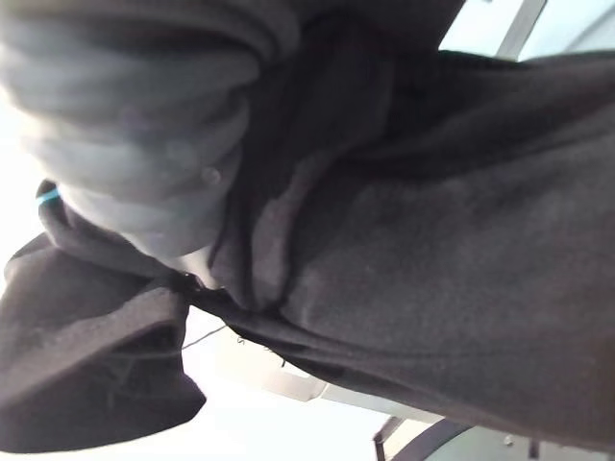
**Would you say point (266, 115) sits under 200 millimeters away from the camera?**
yes

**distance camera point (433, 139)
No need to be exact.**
Roughly 84 millimeters from the viewpoint.

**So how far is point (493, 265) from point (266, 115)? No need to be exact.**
Around 73 millimeters.

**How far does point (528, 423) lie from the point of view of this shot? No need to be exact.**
Looks like 89 millimeters.

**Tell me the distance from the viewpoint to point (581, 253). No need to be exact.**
Point (581, 253) sits about 73 millimeters away.

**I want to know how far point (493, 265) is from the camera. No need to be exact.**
83 millimeters.

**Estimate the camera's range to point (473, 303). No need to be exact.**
Somewhere near 86 millimeters.

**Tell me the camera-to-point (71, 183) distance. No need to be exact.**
Its depth is about 80 millimeters.

